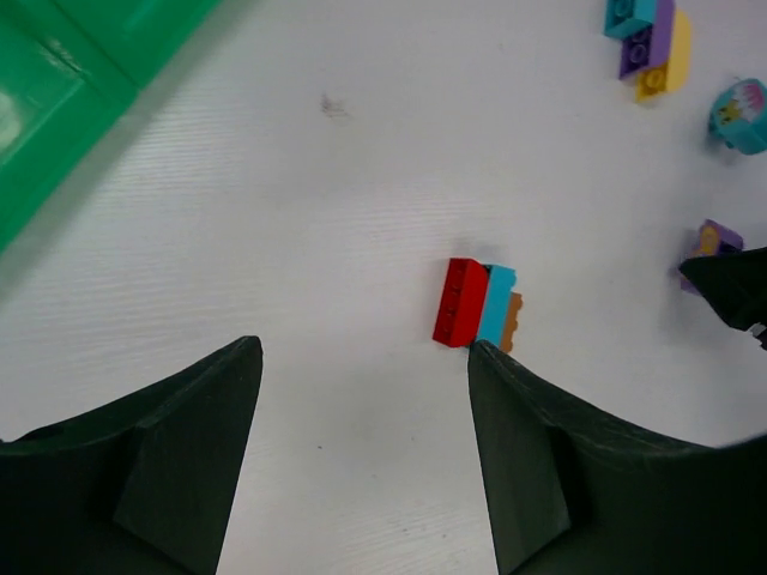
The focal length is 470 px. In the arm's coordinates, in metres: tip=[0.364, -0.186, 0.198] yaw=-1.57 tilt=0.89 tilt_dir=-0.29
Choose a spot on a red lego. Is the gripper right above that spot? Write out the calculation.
Red lego: at (461, 304)
Spot straight below the gripper: (281, 309)
Gap right in the image ≈ 0.118 m
Gap up in the image ≈ 0.003 m
Image right, in the arm's axes = (cos(yaw), sin(yaw)) = (cos(-1.57), sin(-1.57)) = (0.001, -1.000)
Image up, in the arm's axes = (-sin(yaw), cos(yaw)) = (1.000, 0.001)
Move = gap right × image right + gap up × image up = 0.118 × (0.001, -1.000) + 0.003 × (1.000, 0.001) = (0.003, -0.118) m
New position = tip + move = (0.364, -0.186) + (0.003, -0.118) = (0.367, -0.304) m
Length of the move = √(0.003² + (-0.118)²) = 0.118 m
Lined up (within 0.02 m)? 0.118 ≥ 0.02, so no
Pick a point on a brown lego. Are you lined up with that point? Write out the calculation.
Brown lego: at (509, 322)
Spot straight below the gripper: (281, 309)
Gap right in the image ≈ 0.157 m
Gap up in the image ≈ -0.010 m
Image right, in the arm's axes = (cos(yaw), sin(yaw)) = (cos(-1.57), sin(-1.57)) = (0.001, -1.000)
Image up, in the arm's axes = (-sin(yaw), cos(yaw)) = (1.000, 0.001)
Move = gap right × image right + gap up × image up = 0.157 × (0.001, -1.000) + (-0.010) × (1.000, 0.001) = (-0.010, -0.157) m
New position = tip + move = (0.364, -0.186) + (-0.010, -0.157) = (0.354, -0.343) m
Length of the move = √((-0.010)² + (-0.157)²) = 0.157 m
Lined up (within 0.02 m)? 0.157 ≥ 0.02, so no
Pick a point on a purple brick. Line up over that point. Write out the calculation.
Purple brick: at (645, 48)
Spot straight below the gripper: (281, 309)
Gap right in the image ≈ 0.272 m
Gap up in the image ≈ 0.201 m
Image right, in the arm's axes = (cos(yaw), sin(yaw)) = (cos(-1.57), sin(-1.57)) = (0.001, -1.000)
Image up, in the arm's axes = (-sin(yaw), cos(yaw)) = (1.000, 0.001)
Move = gap right × image right + gap up × image up = 0.272 × (0.001, -1.000) + 0.201 × (1.000, 0.001) = (0.201, -0.272) m
New position = tip + move = (0.364, -0.186) + (0.201, -0.272) = (0.565, -0.458) m
Length of the move = √(0.201² + (-0.272)²) = 0.338 m
Lined up before the move (within 0.02 m)? 0.338 ≥ 0.02, so no
